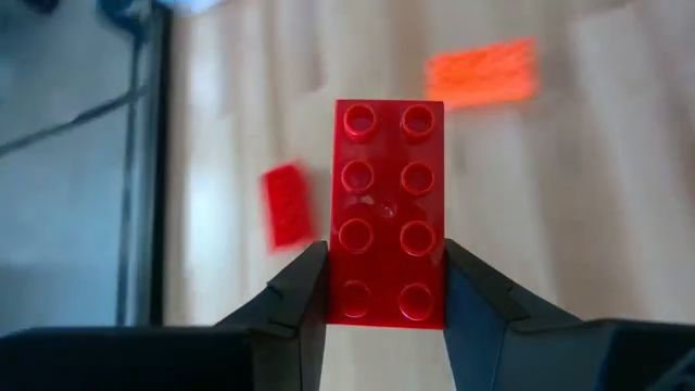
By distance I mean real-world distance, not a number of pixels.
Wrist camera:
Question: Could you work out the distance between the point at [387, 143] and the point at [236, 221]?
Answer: 24 cm

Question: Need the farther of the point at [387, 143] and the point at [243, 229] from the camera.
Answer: the point at [243, 229]

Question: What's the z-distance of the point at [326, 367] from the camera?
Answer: 25 cm

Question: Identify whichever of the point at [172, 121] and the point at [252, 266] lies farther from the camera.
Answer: the point at [172, 121]

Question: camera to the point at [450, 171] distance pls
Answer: 24 cm

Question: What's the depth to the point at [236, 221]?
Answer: 31 cm

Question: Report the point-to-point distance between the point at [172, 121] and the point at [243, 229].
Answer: 16 cm

